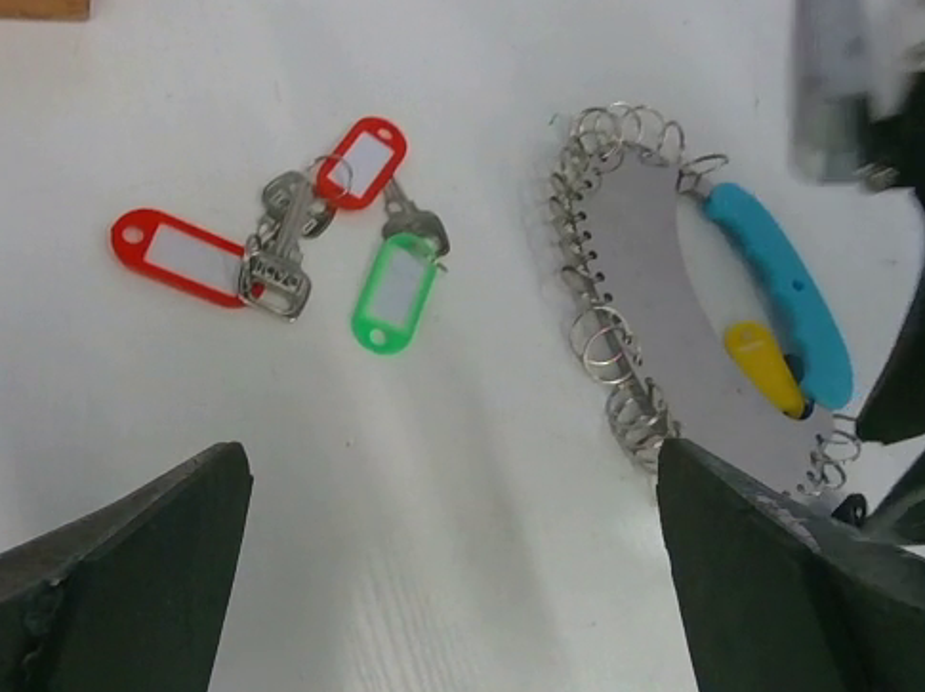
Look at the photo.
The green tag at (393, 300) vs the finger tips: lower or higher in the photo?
Higher.
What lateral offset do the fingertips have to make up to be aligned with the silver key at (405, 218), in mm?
18 mm to the left.
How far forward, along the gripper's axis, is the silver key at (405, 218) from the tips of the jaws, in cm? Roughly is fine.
Roughly 14 cm.
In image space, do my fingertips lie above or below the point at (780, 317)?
Below.
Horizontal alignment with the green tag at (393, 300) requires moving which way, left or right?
Left.
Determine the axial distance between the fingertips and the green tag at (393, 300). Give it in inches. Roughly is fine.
Roughly 4 in.
